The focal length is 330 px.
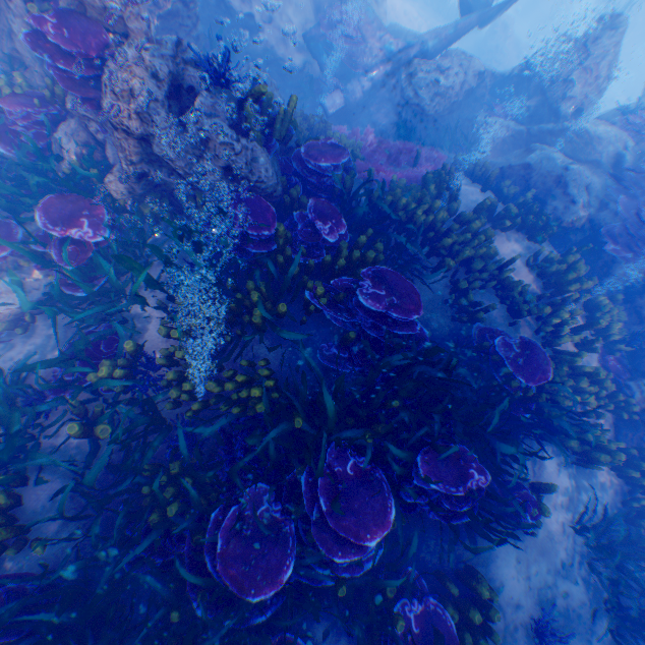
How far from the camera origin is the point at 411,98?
11010 mm

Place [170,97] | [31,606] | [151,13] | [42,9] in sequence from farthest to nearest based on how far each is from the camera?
[151,13], [42,9], [170,97], [31,606]

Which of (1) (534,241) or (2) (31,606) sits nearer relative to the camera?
(2) (31,606)

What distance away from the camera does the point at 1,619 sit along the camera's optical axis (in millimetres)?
3416

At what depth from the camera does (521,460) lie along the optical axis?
4992 millimetres

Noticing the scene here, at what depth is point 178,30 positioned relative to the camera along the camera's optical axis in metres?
8.35

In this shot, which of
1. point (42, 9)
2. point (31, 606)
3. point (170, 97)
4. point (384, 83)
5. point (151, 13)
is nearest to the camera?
point (31, 606)

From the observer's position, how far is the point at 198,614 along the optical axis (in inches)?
154

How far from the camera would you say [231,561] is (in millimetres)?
3735

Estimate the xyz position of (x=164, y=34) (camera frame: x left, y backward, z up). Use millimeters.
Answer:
(4011, -8251, 7307)

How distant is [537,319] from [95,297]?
862cm

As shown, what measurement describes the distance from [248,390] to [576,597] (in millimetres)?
6894

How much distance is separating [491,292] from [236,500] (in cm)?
639

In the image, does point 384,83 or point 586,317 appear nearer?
point 586,317

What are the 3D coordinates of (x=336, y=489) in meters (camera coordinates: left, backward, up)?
(-0.17, -4.14, -2.13)

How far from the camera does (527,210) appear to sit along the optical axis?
8299 mm

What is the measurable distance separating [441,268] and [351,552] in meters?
4.90

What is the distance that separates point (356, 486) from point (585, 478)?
19.2 feet

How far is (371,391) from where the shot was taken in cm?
517

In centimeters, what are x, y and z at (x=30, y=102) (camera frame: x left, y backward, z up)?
(516, -575, 389)

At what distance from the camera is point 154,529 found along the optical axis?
3938mm

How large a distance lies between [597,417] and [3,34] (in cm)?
1440

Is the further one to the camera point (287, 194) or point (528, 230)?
point (528, 230)
